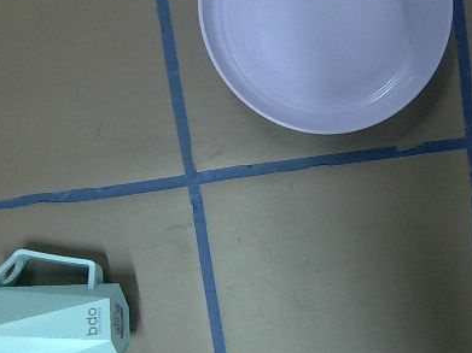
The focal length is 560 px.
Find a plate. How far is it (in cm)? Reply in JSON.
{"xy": [325, 0], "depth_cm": 45.6}
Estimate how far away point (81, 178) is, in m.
0.475
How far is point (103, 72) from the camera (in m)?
0.465
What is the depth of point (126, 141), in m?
0.472
